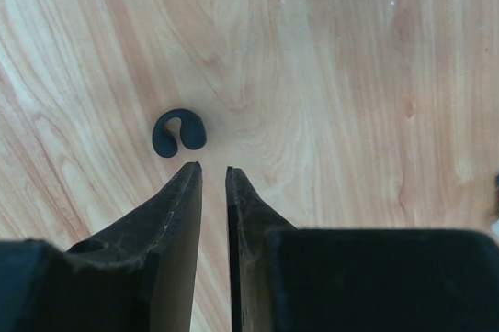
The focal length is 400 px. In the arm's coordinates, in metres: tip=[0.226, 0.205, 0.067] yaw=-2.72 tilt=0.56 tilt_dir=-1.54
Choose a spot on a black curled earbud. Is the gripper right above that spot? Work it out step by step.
Black curled earbud: pixel (193, 128)
Spot straight below the gripper: (195, 130)
Gap right in the image ≈ 0.000 m
Gap up in the image ≈ 0.000 m
Image right, in the arm's axes = (cos(yaw), sin(yaw)) = (cos(-2.72), sin(-2.72)) = (-0.912, -0.409)
Image up, in the arm's axes = (-sin(yaw), cos(yaw)) = (0.409, -0.912)
Move = gap right × image right + gap up × image up = 0.000 × (-0.912, -0.409) + 0.000 × (0.409, -0.912) = (0.000, 0.000) m
Goal = tip + move = (0.226, 0.205) + (0.000, 0.000) = (0.226, 0.205) m
Distance to move = √(0.000² + 0.000²) = 0.000 m
Lined up (within 0.02 m)? 0.000 < 0.02, so yes
